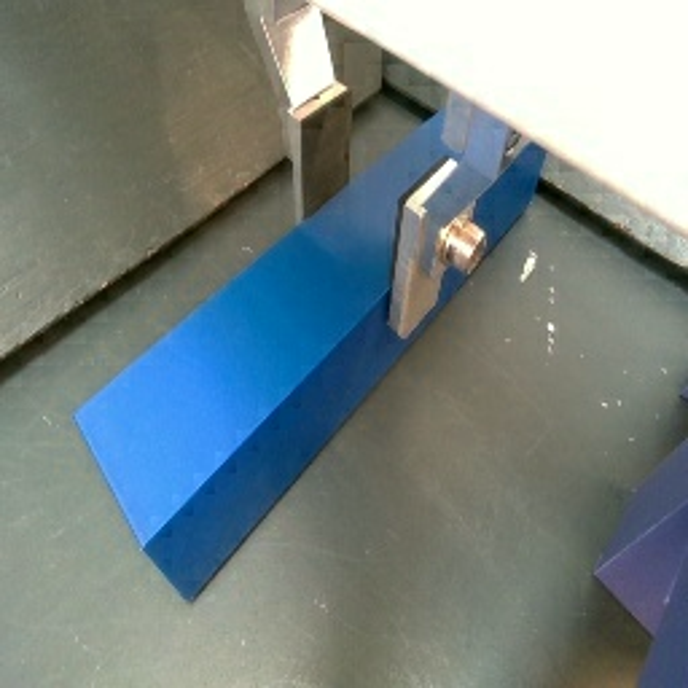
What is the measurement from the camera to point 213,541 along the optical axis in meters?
0.13

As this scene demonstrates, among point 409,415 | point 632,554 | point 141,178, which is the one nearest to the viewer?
point 632,554

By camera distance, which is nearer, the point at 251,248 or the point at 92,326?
the point at 92,326

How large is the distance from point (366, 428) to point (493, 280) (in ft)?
0.27

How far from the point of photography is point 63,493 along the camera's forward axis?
0.14 meters

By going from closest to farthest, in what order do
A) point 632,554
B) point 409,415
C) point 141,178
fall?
1. point 632,554
2. point 409,415
3. point 141,178

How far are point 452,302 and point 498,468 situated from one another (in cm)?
5.9

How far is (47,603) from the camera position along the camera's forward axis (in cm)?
12.5

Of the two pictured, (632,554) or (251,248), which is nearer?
(632,554)

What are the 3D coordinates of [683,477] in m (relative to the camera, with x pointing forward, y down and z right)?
(0.105, 0.025, 0.088)

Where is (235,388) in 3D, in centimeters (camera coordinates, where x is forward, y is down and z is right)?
(12.9, 1.0, -3.1)

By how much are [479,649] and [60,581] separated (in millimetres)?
126

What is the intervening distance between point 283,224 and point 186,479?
0.12 metres

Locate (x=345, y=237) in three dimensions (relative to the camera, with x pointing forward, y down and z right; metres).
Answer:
(0.163, -0.032, 0.004)

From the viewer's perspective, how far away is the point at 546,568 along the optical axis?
0.13 meters

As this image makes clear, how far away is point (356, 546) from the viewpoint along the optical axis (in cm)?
13.3

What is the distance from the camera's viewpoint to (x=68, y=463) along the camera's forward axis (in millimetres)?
146

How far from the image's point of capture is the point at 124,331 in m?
0.17

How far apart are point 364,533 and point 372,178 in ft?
0.36

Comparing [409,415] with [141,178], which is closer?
[409,415]

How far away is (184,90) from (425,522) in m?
0.17

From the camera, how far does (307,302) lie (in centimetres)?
14.7

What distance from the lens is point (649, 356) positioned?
0.553 ft
